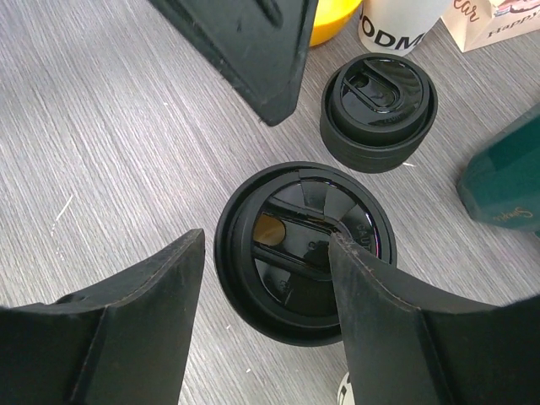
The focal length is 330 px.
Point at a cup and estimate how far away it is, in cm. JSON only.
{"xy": [392, 25], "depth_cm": 28.3}
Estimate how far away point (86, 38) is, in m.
0.32
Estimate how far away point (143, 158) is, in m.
0.29
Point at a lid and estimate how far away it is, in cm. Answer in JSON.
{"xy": [278, 223], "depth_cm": 14.9}
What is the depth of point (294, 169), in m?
0.16
